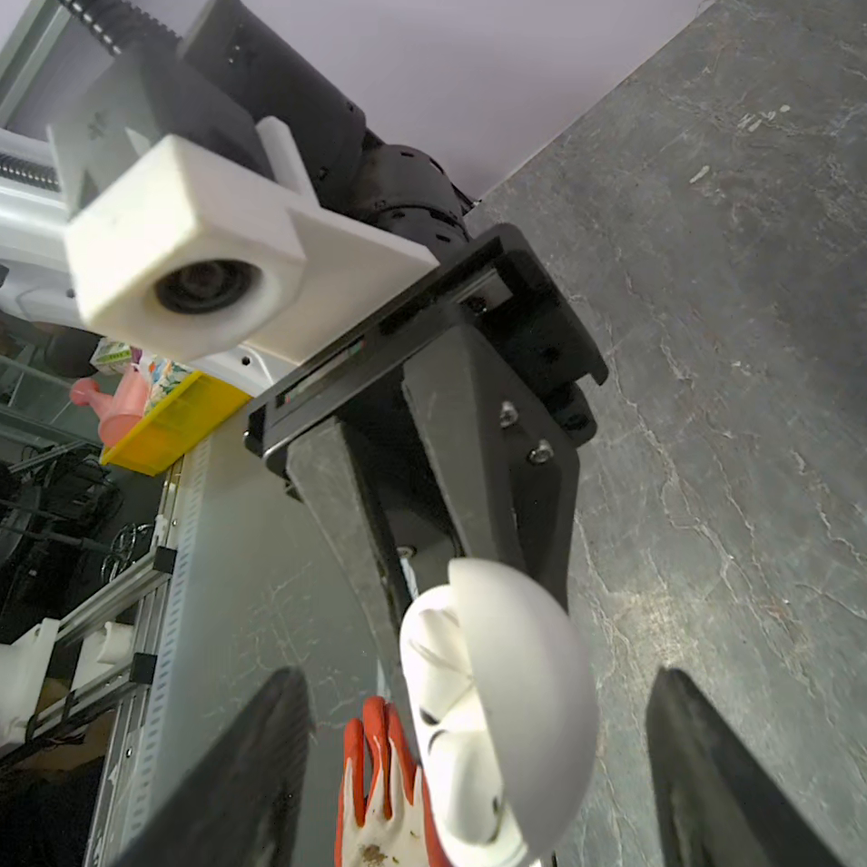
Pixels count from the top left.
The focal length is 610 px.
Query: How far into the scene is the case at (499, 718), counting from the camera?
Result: 101 millimeters
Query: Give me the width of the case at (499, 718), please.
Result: 34 millimeters
